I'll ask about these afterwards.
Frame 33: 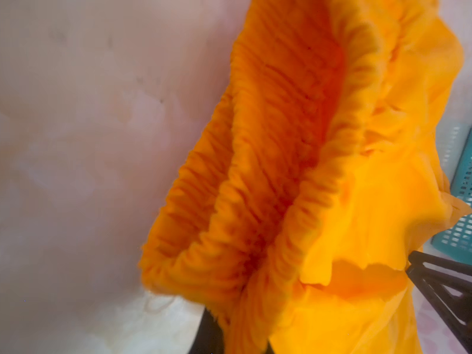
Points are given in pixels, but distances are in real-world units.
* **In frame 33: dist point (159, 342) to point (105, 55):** 12.1 centimeters
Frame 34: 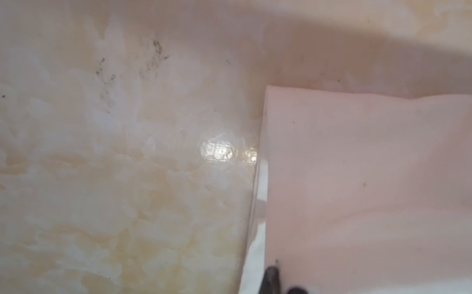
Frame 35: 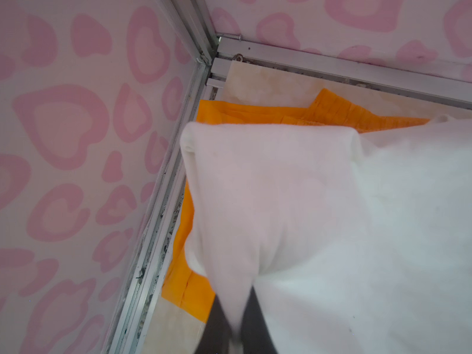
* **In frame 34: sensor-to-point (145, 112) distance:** 16.7 centimeters
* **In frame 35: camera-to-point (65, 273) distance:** 22.2 centimeters
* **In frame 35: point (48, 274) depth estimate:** 20.4 centimeters
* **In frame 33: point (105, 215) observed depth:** 7.4 centimeters
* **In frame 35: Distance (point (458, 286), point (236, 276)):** 13.6 centimeters
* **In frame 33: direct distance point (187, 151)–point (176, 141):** 0.6 centimeters
